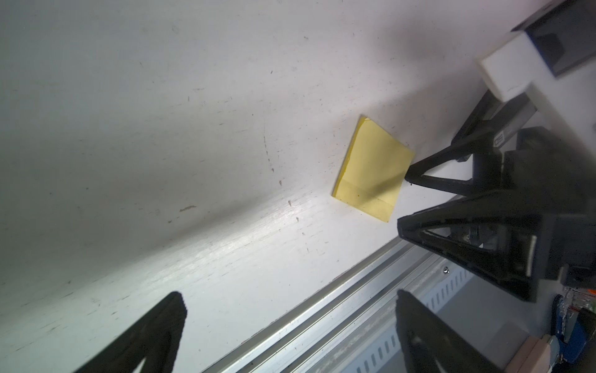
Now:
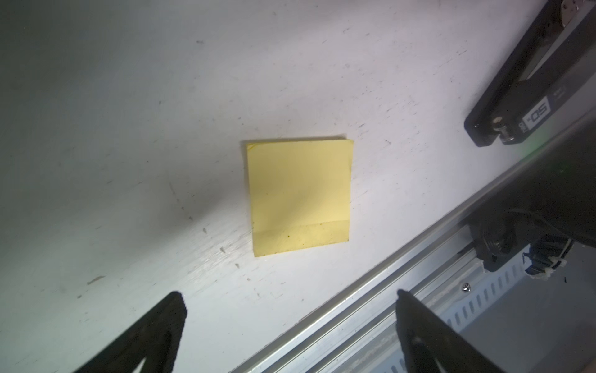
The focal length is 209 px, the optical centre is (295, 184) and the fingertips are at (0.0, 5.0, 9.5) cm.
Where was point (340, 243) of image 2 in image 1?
[381, 221]
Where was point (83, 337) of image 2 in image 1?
[161, 265]
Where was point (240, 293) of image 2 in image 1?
[295, 245]
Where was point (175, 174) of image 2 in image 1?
[270, 130]
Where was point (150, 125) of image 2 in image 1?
[261, 87]
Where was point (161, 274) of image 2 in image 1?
[239, 215]
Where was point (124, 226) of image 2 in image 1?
[222, 165]
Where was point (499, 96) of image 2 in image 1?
[473, 127]
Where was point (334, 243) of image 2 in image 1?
[378, 219]
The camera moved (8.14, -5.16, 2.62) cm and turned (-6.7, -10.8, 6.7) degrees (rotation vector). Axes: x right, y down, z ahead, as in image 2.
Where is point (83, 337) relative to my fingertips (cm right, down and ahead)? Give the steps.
In image 1: (161, 265)
Lens distortion: small
With the camera's turn undone = (161, 265) rotated by (6.7, 10.8, -6.7) degrees = (222, 243)
Disparity in x = 222 - 83 = 139 px
Pixels from centre = 222 - 295 = -73 px
Depth = (focal length · move right - pixels from centre · move ahead) / disparity = (209 · 8.14 - (-73) · 2.62) / 139 = (1701.26 - (-191.26)) / 139 = 1892.52 / 139 = 13.6 cm
Right of the camera ≈ -13.8 cm
Down from the camera ≈ 9.4 cm
From the fingertips = (right, down, depth) - fingertips = (-13.8, 9.4, 13.6) - (0.0, 5.0, 9.5) = (-13.8, 4.4, 4.1) cm
Between the fingers? no
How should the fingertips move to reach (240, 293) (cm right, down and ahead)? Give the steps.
In image 1: (295, 245)
Lens distortion: small
With the camera's turn undone = (295, 245) rotated by (6.7, 10.8, -6.7) degrees = (340, 217)
Disparity in x = 340 - 240 = 100 px
Pixels from centre = 340 - 295 = 45 px
Depth = (focal length · move right - pixels from centre · move ahead) / disparity = (209 · 8.14 - 45 · 2.62) / 100 = (1701.26 - 117.9) / 100 = 1583.36 / 100 = 15.8 cm
Right of the camera ≈ -4.1 cm
Down from the camera ≈ 7.7 cm
From the fingertips = (right, down, depth) - fingertips = (-4.1, 7.7, 15.8) - (0.0, 5.0, 9.5) = (-4.1, 2.7, 6.3) cm
Between the fingers? no
